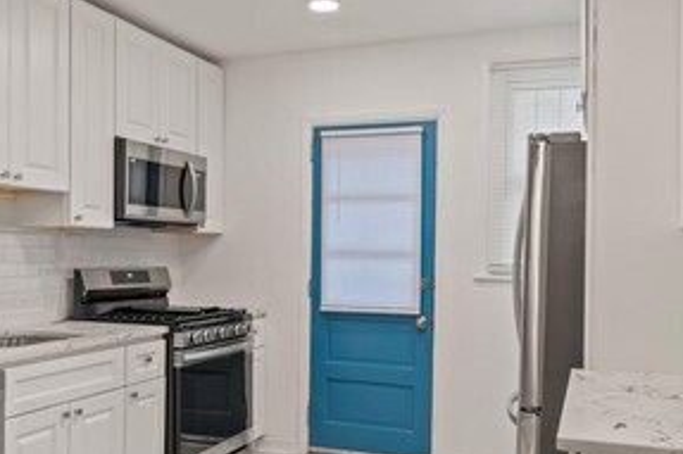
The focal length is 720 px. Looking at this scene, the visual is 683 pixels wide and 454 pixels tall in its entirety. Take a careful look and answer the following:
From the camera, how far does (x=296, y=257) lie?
4.58 m

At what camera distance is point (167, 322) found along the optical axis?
3.65m

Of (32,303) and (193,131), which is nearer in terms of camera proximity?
(32,303)

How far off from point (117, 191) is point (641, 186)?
250 cm

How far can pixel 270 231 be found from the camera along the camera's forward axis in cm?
466

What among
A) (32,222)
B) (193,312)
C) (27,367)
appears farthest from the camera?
(193,312)

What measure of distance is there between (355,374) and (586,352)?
7.31 feet

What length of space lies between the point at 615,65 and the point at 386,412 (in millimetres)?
2645

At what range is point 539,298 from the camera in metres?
2.71

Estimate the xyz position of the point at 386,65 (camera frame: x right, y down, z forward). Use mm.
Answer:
(271, -969, 4428)

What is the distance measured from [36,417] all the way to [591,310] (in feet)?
6.72

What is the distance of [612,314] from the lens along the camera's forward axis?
2361 mm

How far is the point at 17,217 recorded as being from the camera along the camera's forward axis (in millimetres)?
3427

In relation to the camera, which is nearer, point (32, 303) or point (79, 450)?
point (79, 450)

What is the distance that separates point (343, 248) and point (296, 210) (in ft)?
1.30

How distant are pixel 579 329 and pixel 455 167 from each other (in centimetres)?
174

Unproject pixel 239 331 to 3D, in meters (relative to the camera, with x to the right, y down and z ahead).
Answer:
(-0.59, 0.61, 4.10)

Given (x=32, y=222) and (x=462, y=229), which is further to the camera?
(x=462, y=229)

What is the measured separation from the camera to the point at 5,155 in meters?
3.01

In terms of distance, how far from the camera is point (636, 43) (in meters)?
2.41

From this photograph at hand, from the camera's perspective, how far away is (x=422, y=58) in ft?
14.2

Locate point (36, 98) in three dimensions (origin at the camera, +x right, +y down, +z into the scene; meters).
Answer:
(-1.33, -0.55, 3.18)

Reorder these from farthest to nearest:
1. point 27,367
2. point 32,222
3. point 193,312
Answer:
point 193,312 → point 32,222 → point 27,367
